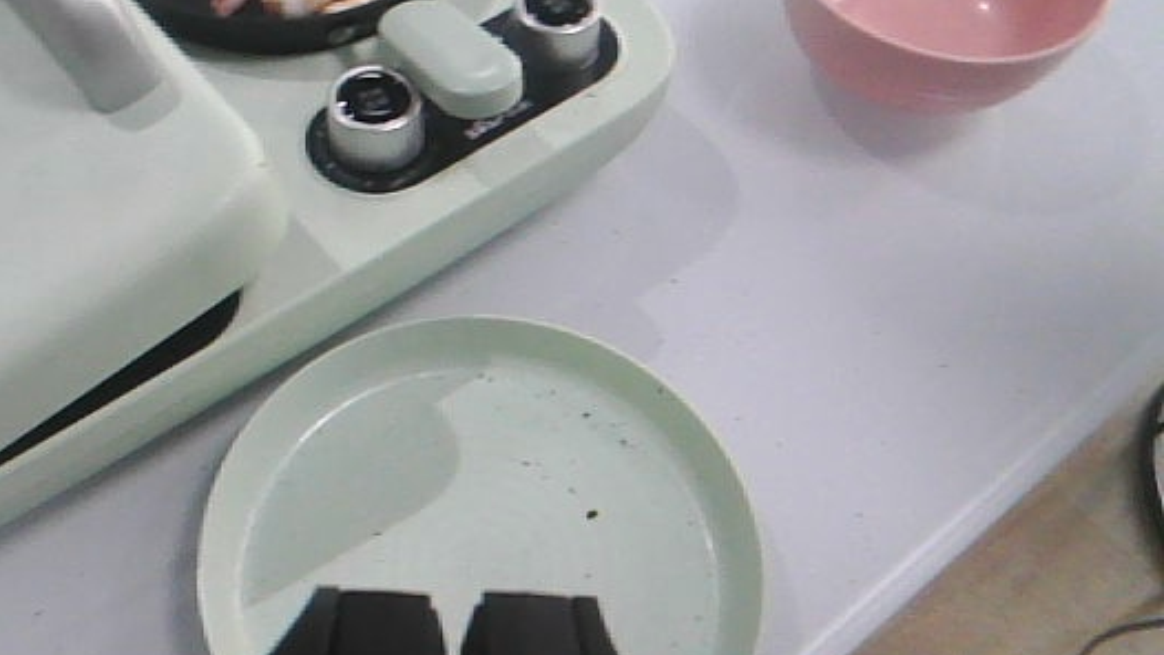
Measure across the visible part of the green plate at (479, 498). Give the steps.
Real span ≈ 18.5 cm
Opposite edges: (216, 482), (759, 559)
Span in pixels = √((759 − 216)² + (559 − 482)²) = 548 px
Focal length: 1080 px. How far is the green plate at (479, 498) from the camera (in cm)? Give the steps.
Distance = focal length × real span ÷ span in pixels = 1080 × 18.5 ÷ 548 = 36.5 cm
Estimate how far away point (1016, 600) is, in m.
1.195
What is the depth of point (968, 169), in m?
0.474
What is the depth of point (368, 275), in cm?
37.4
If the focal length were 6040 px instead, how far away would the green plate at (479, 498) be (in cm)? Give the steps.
Distance = focal length × real span ÷ span in pixels = 6040 × 18.5 ÷ 548 = 203.9 cm
